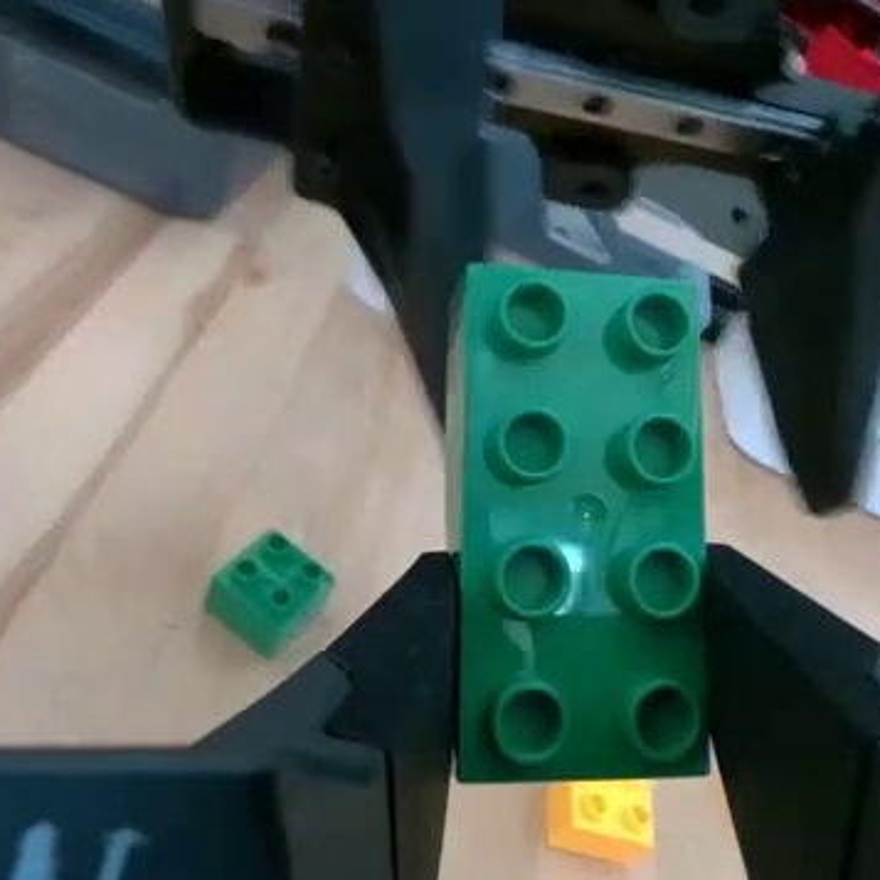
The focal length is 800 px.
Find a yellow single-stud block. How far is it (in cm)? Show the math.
Location: (600, 809)
Edge pixels: (548, 823), (651, 823)
Apparent size = 651 - 548 = 103 px
Physical size ≈ 3.3 cm
Depth = focal length × physical size / apparent size = 800 × 3.3 / 103 = 25.6 cm
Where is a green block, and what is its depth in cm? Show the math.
Location: (573, 407)
Edge pixels: (572, 273), (578, 776)
Apparent size = √((578 - 572)² + (776 - 273)²) = 503 px
Physical size ≈ 6.2 cm
Depth = focal length × physical size / apparent size = 800 × 6.2 / 503 = 9.9 cm
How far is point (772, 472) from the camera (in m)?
0.48
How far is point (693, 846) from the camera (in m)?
0.28
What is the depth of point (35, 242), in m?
0.35
